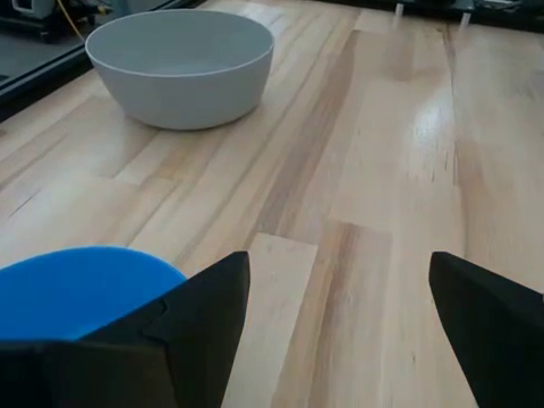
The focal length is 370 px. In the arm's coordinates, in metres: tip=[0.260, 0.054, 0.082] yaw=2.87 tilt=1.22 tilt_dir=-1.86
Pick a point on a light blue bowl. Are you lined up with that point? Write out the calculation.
Light blue bowl: pixel (57, 288)
Where the gripper would land if lowered straight down: (319, 398)
Gap right in the image ≈ -0.122 m
Gap up in the image ≈ 0.030 m
Image right, in the arm's axes = (cos(yaw), sin(yaw)) = (cos(2.87), sin(2.87)) = (-0.963, 0.268)
Image up, in the arm's axes = (-sin(yaw), cos(yaw)) = (-0.268, -0.963)
Move = gap right × image right + gap up × image up = -0.122 × (-0.963, 0.268) + 0.030 × (-0.268, -0.963) = (0.109, -0.062) m
Goal = tip + move = (0.260, 0.054) + (0.109, -0.062) = (0.369, -0.008) m
Length of the move = √(0.109² + (-0.062)²) = 0.125 m
Lined up (within 0.02 m)? 0.125 ≥ 0.02, so no
